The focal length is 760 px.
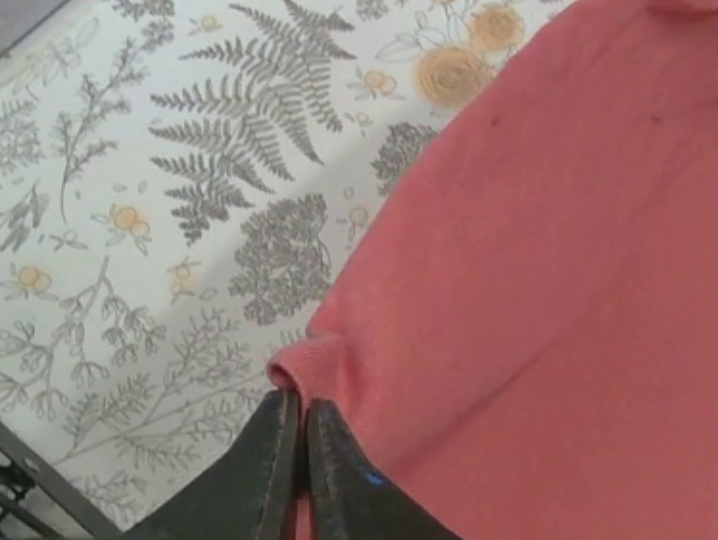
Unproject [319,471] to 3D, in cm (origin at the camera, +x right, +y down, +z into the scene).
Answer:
(-0.5, 2.8, 10.1)

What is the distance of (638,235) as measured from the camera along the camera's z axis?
14.49 inches

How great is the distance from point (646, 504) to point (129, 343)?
25.5 cm

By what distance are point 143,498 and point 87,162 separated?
18.0 cm

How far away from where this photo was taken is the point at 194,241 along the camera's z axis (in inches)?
15.34

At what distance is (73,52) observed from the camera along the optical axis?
42.1 cm

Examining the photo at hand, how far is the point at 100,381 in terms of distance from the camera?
14.33 inches

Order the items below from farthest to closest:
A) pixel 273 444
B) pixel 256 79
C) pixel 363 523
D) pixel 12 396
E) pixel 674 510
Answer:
pixel 256 79, pixel 12 396, pixel 674 510, pixel 273 444, pixel 363 523

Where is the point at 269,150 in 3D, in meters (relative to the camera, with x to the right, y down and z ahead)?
(-0.048, -0.063, 0.408)

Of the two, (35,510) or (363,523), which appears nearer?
(363,523)

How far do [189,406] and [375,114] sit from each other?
0.185 m

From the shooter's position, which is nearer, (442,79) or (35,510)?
(35,510)

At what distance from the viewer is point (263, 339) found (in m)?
0.376

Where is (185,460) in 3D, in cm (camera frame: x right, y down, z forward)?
(-8.4, 9.2, 35.5)

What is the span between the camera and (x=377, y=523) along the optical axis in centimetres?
8.3

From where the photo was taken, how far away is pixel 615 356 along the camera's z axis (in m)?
0.355

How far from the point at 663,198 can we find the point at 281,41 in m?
0.219

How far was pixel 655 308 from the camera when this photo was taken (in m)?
0.363

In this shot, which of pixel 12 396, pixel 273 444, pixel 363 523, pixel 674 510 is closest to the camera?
pixel 363 523

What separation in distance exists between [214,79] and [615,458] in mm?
283

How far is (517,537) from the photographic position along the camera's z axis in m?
0.332

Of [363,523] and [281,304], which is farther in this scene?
[281,304]

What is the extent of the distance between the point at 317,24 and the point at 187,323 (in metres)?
0.186
